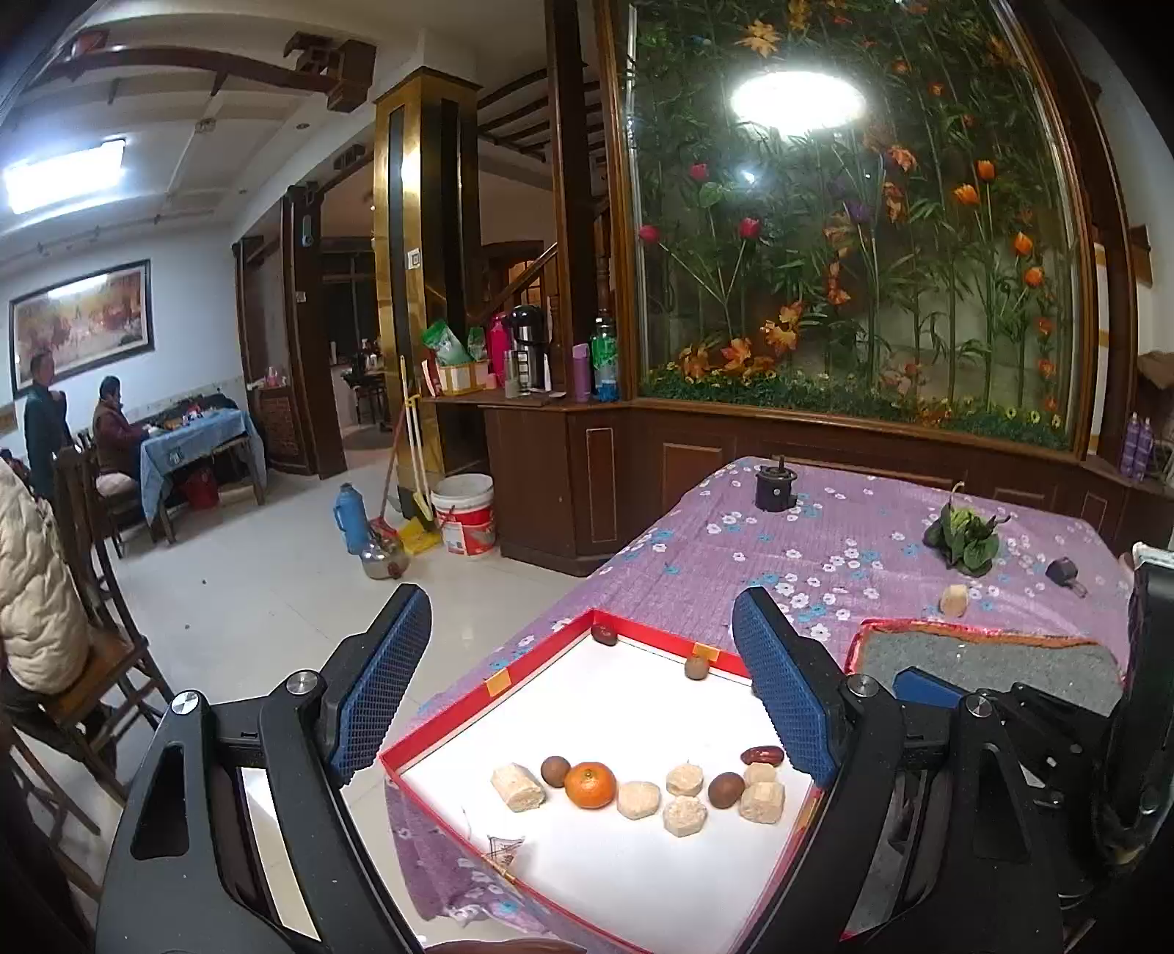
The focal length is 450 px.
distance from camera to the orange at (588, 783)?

24.1 centimeters

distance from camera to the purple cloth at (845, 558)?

54.1 centimeters

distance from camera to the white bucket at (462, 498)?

204.2 centimeters

